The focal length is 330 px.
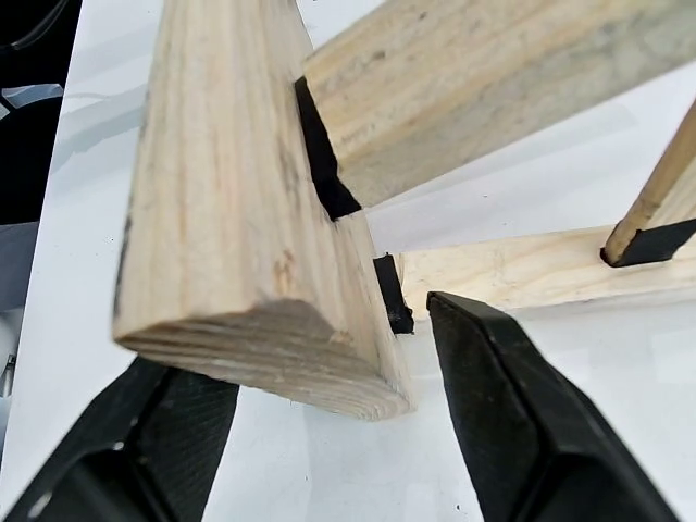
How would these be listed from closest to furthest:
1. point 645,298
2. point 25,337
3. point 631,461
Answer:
point 631,461, point 645,298, point 25,337

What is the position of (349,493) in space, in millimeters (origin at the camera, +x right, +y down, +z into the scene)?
(2, 94, 148)

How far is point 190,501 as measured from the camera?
0.217 ft

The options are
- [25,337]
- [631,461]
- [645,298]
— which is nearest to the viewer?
[631,461]

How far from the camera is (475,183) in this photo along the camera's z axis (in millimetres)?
207

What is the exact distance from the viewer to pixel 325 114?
0.204 feet

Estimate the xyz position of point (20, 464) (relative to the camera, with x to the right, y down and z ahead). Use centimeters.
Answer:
(-18.5, 10.4, 18.4)

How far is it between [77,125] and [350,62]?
40.1cm

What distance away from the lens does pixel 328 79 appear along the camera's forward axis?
63mm

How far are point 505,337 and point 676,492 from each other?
13.7 cm

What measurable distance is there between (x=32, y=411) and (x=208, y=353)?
8.88 inches

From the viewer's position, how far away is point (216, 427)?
7.6 centimetres

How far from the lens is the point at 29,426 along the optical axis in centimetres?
19.3

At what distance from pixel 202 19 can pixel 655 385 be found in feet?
0.678

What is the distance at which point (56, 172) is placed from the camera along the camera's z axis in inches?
11.93

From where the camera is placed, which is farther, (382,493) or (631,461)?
(382,493)

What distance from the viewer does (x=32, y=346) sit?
0.218 m

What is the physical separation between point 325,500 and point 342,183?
146mm

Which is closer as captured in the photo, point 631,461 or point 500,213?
point 631,461

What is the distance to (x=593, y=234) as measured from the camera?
151mm

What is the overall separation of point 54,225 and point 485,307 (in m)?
0.332

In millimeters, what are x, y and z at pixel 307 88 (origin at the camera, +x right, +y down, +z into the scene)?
(-7, -39, 67)

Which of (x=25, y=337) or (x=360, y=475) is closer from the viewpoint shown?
(x=360, y=475)
